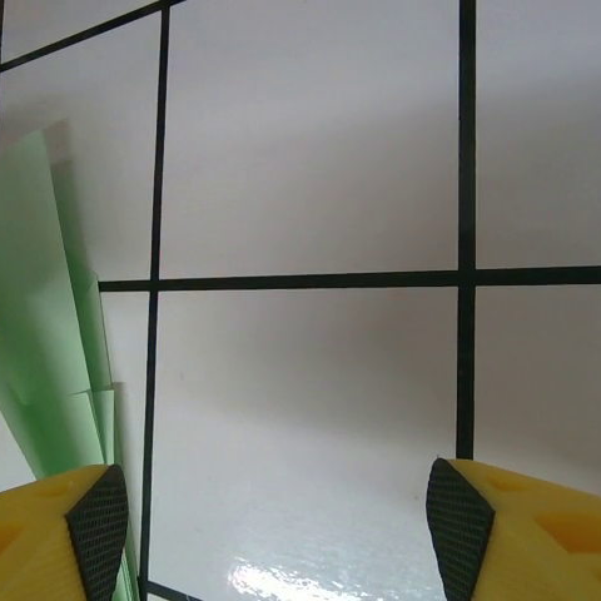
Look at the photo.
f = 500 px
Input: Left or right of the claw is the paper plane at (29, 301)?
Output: Left
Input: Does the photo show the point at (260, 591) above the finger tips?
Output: No
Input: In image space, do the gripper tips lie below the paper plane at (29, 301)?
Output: Yes
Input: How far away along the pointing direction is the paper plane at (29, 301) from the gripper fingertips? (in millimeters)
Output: 112 millimeters
